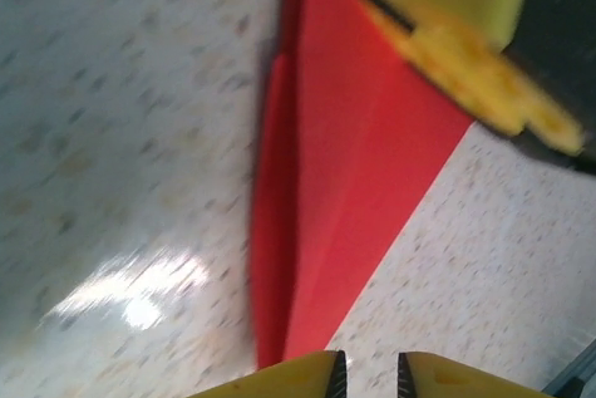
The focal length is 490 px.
**I'd like the distance from the camera to the red paper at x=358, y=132.**
Its depth is about 136 mm.

**Need to align with the red paper: what's my horizontal and vertical correction?**
That's 4 mm to the left and 26 mm up.

